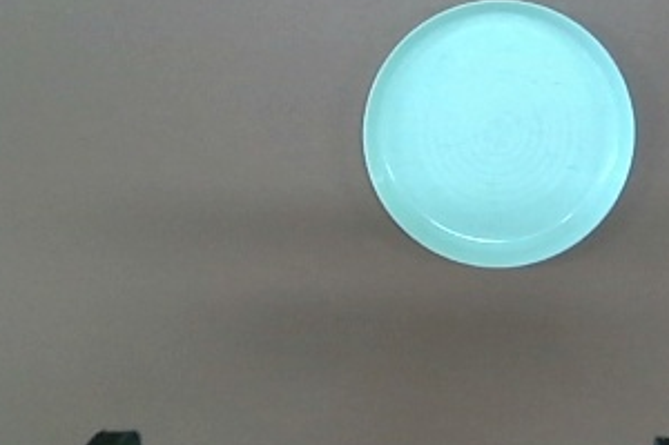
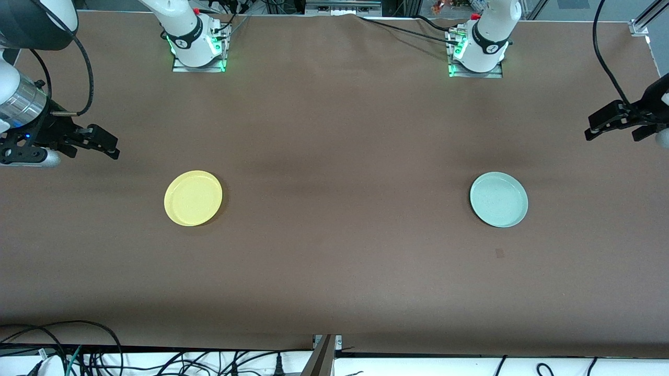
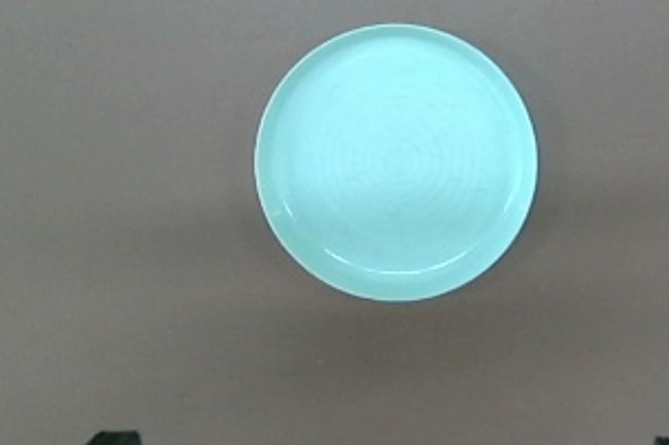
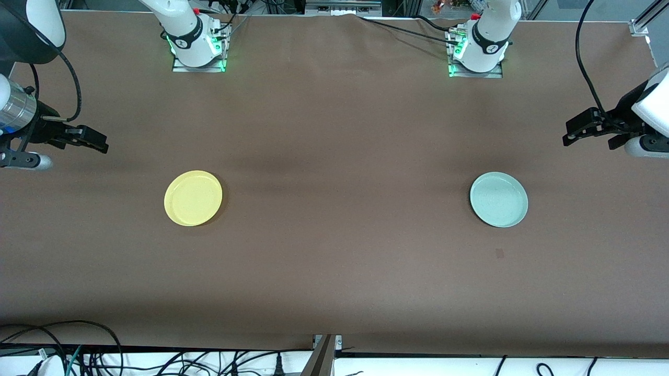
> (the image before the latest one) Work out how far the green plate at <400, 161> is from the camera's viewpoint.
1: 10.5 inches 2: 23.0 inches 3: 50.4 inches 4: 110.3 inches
2
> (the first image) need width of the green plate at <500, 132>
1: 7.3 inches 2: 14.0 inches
1
